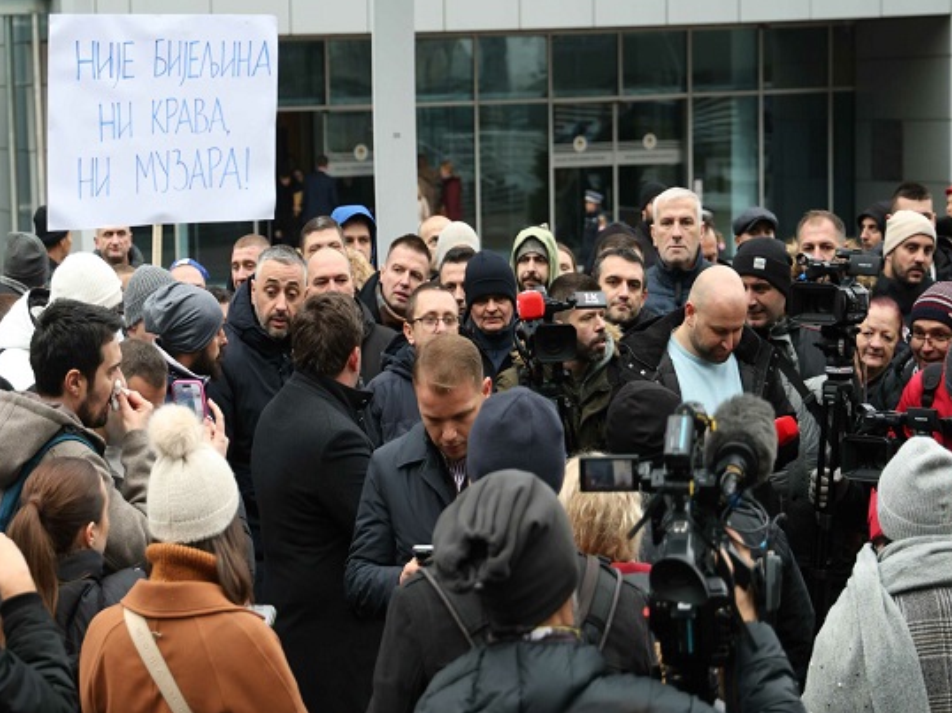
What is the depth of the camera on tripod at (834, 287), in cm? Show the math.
Opposite edges: (794, 274), (878, 274)
Real size ≈ 30.1 cm
Apparent size = 878 - 794 = 84 px
Focal length ≈ 1730 px
Distance = focal length · real size / apparent size = 1730 · 30.1 / 84 = 619.9 cm
